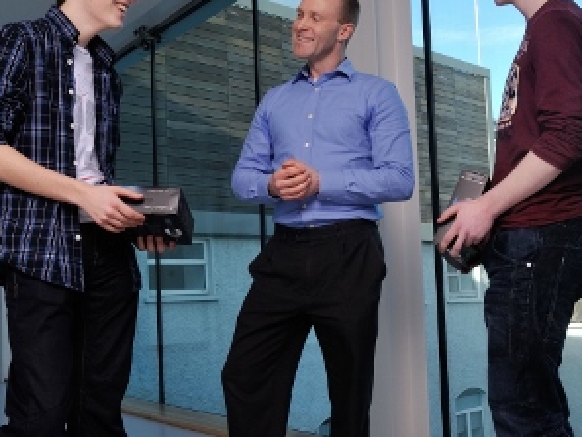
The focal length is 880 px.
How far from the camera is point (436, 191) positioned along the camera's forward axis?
3744 millimetres

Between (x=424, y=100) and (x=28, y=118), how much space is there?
2265 mm

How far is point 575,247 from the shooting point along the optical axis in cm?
174

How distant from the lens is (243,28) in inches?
204

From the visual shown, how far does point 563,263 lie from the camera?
1726mm

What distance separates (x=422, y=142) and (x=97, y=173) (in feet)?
6.75

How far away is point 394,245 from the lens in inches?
134

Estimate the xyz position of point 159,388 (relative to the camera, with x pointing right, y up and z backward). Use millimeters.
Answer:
(-893, -1162, -6008)

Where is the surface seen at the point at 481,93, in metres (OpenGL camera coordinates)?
(0.78, 0.51, -3.62)

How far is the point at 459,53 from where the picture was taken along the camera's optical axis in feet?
12.2

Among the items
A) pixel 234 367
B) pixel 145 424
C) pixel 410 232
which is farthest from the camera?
pixel 145 424

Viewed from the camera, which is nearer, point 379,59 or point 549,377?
point 549,377

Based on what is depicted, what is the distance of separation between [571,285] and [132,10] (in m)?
4.49

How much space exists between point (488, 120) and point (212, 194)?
2251 millimetres

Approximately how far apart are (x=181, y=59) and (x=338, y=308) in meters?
3.98

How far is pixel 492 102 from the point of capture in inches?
141

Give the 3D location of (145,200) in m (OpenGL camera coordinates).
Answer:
(-0.29, 0.04, -1.78)

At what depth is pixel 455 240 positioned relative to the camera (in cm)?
171

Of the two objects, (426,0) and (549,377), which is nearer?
(549,377)

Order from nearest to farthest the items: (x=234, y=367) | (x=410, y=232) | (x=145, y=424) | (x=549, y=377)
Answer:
(x=549, y=377) → (x=234, y=367) → (x=410, y=232) → (x=145, y=424)

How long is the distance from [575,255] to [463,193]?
25 cm

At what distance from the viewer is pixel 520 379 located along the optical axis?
5.64 feet

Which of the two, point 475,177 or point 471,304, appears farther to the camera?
point 471,304
